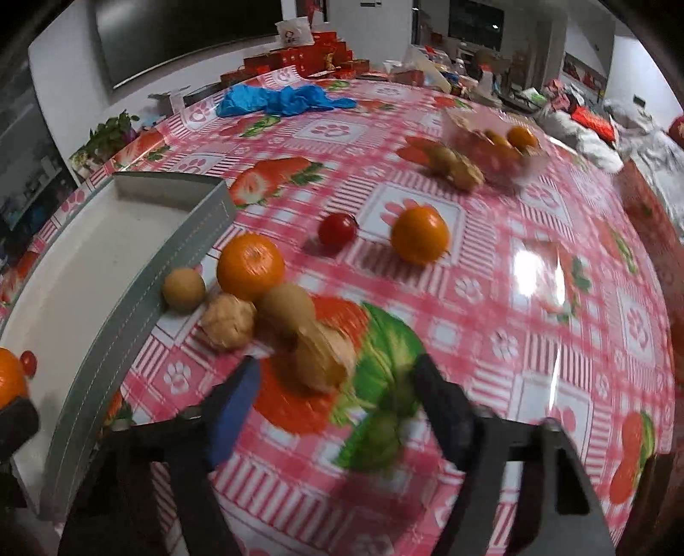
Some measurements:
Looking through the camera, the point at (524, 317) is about 13.3 cm away.
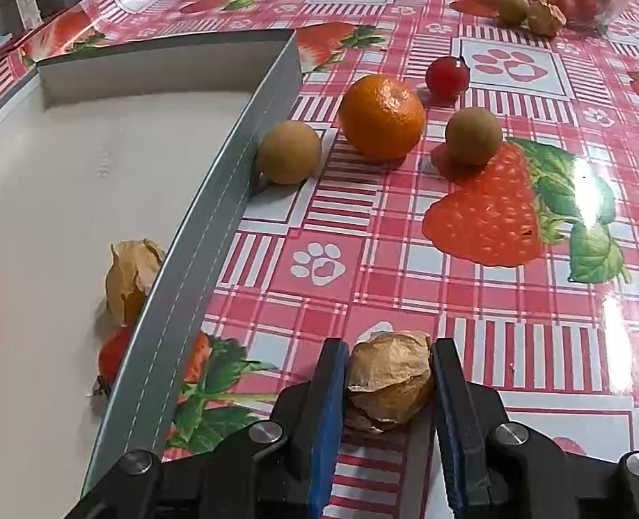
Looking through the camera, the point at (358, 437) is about 11.7 cm away.
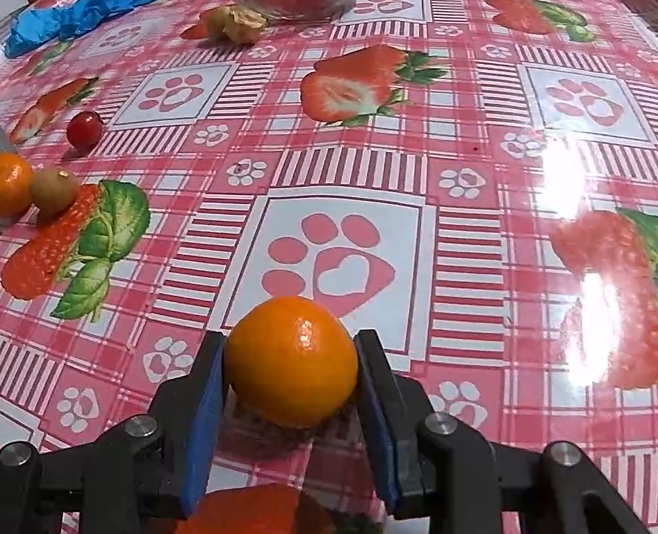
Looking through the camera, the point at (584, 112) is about 19.0 cm away.
